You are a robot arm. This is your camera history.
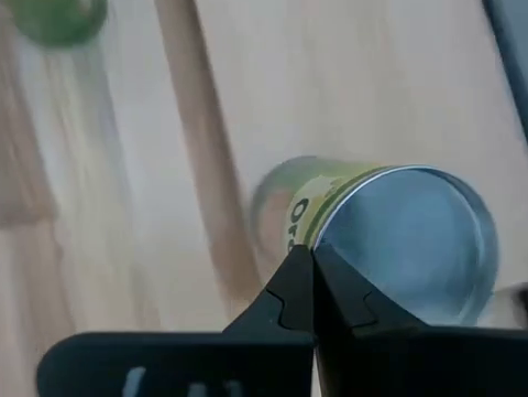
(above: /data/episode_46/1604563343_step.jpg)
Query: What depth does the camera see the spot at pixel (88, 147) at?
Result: 10 inches
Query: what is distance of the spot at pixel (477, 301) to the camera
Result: 5 inches
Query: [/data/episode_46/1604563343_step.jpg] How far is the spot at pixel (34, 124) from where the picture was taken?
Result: 10 inches
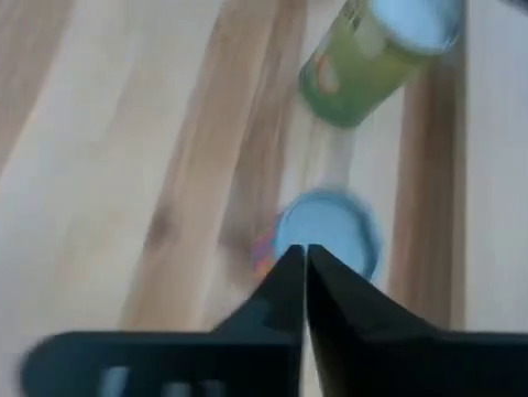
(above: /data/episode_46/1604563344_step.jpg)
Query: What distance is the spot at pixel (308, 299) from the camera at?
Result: 3 inches
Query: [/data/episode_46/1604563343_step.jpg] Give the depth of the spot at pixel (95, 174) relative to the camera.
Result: 10 inches
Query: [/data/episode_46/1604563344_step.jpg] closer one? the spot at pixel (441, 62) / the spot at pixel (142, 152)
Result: the spot at pixel (142, 152)
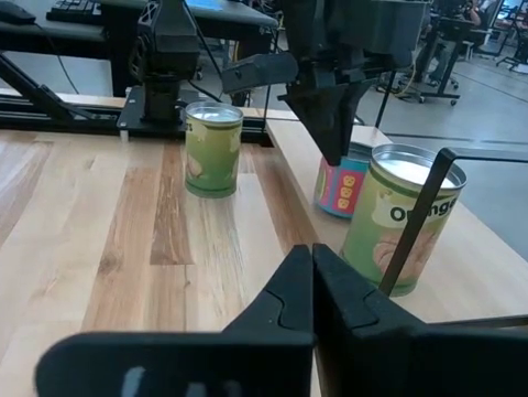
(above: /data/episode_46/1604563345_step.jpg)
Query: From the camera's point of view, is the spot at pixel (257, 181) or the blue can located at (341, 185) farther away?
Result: the spot at pixel (257, 181)
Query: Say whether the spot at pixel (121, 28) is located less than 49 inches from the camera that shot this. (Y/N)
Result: Y
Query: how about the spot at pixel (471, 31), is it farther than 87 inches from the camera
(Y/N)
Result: Y
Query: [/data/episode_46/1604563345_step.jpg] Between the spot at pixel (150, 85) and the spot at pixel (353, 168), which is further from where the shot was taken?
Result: the spot at pixel (150, 85)
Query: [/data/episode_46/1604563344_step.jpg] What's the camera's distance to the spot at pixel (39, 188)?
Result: 8 inches
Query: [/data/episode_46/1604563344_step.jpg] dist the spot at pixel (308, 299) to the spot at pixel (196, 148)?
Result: 7 inches
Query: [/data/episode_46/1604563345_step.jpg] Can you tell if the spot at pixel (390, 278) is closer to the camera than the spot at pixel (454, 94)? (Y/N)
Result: Y
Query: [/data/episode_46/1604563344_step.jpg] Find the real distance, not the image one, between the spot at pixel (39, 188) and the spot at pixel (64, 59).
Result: 3 inches
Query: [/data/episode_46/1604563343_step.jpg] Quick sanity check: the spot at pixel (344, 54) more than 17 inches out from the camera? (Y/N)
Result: N
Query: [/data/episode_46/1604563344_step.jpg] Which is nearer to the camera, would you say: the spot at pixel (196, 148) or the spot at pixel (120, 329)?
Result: the spot at pixel (120, 329)
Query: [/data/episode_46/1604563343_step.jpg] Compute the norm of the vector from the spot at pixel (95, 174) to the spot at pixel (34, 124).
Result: 2 inches
